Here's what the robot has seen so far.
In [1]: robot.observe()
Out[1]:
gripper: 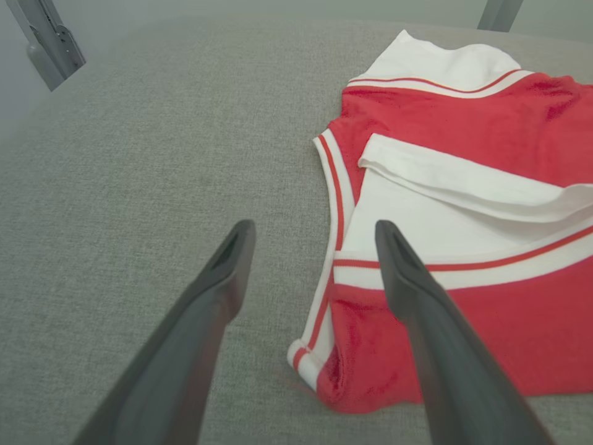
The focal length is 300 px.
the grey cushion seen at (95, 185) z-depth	198 mm
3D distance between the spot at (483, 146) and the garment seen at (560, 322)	113 mm
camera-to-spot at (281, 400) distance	138 mm
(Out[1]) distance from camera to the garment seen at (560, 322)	137 mm
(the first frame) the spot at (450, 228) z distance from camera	163 mm
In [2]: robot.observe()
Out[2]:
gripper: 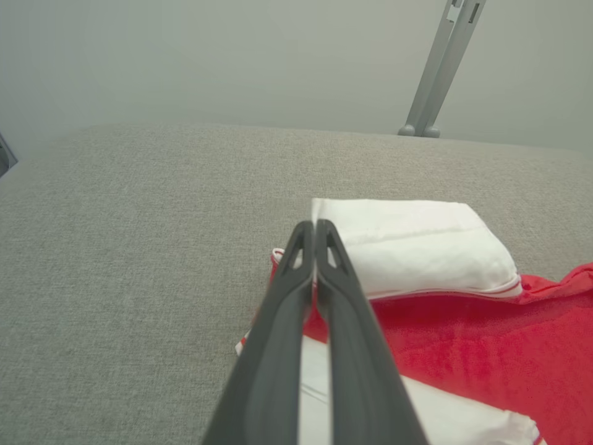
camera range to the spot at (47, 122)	668 mm
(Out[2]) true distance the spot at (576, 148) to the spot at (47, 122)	1304 mm
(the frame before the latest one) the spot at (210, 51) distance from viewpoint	305 mm
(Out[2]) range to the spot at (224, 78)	613 mm
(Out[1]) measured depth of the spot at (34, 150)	226 mm
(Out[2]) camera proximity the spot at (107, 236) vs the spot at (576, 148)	the spot at (107, 236)
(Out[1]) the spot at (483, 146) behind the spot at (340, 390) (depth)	76 mm
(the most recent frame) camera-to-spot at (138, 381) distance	180 mm
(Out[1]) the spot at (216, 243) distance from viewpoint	171 mm
